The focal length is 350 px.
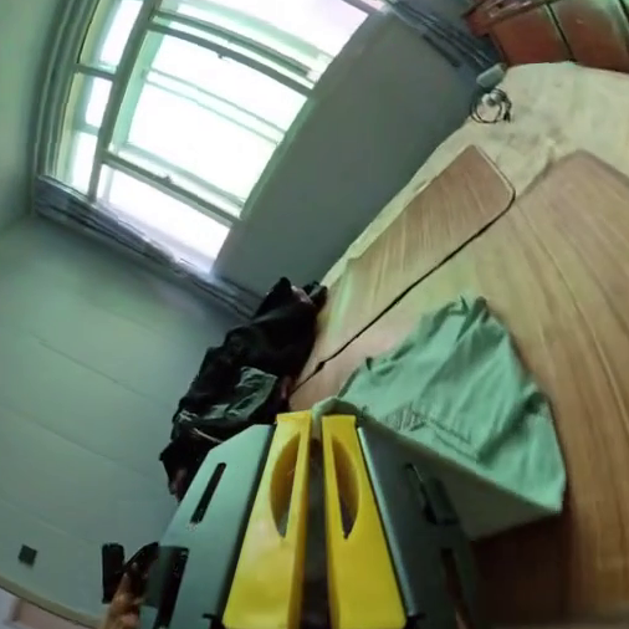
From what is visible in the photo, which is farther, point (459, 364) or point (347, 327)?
point (347, 327)

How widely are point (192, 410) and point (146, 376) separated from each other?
133.9cm

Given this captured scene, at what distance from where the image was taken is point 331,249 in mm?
2663

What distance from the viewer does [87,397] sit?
7.228ft

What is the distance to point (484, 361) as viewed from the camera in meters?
0.488

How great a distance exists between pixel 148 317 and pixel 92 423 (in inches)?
41.17

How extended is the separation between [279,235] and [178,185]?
95.5 centimetres

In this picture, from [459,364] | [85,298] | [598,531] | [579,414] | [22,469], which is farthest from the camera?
[85,298]

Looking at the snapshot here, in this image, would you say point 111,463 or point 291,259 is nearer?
point 111,463

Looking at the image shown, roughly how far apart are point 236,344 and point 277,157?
4.966 ft

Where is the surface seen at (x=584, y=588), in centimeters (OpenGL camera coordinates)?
(23.5, -20.5, -17.0)

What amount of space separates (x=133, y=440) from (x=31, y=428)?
0.767 m

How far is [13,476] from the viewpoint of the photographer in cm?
160.0

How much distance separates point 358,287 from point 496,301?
30.80 inches

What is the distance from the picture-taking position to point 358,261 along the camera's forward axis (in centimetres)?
155.7

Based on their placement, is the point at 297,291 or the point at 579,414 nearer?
the point at 579,414

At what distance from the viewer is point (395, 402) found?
0.641m

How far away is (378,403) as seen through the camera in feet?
2.274

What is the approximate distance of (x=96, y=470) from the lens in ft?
6.315

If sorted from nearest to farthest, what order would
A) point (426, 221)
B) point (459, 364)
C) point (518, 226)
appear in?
point (459, 364), point (518, 226), point (426, 221)

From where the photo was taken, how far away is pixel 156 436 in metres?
2.289

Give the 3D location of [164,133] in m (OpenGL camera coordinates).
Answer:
(-1.148, 1.509, -2.555)

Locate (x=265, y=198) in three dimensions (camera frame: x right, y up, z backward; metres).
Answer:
(-0.353, 0.868, -2.572)
